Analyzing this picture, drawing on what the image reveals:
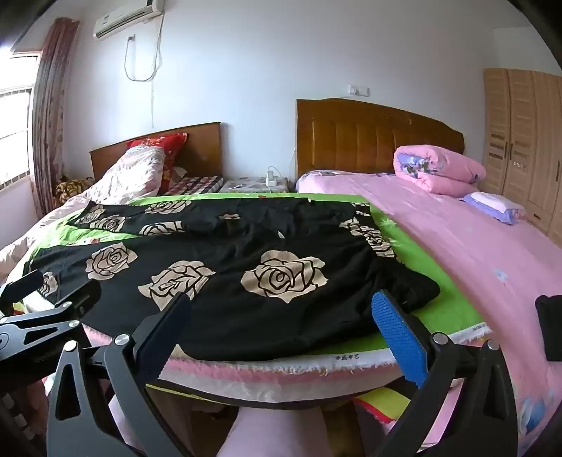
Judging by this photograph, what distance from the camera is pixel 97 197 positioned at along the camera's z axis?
1.183 m

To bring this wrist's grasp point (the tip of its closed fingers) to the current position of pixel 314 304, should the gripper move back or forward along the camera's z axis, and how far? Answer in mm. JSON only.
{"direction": "forward", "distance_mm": 115}

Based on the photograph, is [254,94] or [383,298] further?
[254,94]

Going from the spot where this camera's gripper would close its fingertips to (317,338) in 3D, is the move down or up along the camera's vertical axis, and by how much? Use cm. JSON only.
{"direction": "down", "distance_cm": 6.8}

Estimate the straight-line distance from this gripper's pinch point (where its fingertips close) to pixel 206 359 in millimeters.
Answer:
130

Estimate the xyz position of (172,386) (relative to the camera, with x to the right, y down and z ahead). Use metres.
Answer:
(-0.131, 0.182, 0.183)

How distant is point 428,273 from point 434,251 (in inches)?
11.40

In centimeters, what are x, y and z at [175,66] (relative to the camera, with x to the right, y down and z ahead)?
(-94.6, -145.5, 130.8)

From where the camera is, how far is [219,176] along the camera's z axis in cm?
175.1

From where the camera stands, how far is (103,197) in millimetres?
1190

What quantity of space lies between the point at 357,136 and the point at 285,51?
3.160 feet

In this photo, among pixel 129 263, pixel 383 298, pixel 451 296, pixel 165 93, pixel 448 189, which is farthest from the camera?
pixel 165 93

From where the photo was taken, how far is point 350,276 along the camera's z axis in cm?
27.8

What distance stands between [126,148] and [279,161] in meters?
1.475

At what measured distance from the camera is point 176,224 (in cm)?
41.1

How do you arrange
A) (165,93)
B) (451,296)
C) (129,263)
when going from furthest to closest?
(165,93)
(129,263)
(451,296)

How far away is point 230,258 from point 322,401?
260mm

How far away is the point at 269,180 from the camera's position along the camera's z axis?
1638mm

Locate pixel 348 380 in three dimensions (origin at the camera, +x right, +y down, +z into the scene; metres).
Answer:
(0.067, 0.152, 0.177)

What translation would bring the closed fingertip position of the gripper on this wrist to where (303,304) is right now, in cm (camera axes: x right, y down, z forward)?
(2.3, 4.8, 11.4)

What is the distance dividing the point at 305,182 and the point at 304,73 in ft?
3.212

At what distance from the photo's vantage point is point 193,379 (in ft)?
0.588

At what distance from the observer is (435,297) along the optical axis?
0.741 ft

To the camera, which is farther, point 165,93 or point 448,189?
point 165,93

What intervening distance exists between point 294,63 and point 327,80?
0.311 meters

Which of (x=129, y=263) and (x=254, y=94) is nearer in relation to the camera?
(x=129, y=263)

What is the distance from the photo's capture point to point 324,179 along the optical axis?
1.322m
